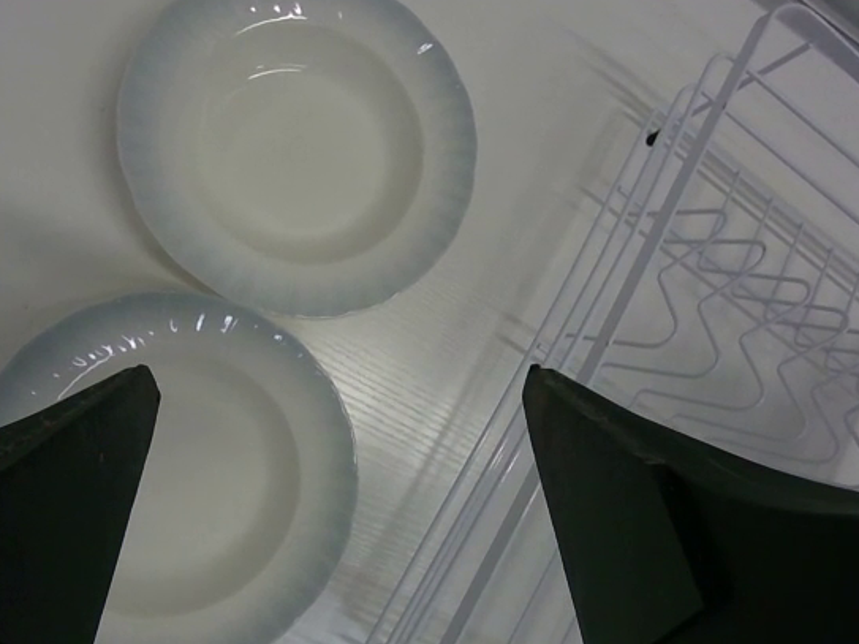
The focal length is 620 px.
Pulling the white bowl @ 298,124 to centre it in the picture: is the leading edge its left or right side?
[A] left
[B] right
[B] right
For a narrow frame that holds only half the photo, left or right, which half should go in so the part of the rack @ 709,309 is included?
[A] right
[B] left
[A] right
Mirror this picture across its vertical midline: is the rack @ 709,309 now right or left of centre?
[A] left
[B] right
[A] left
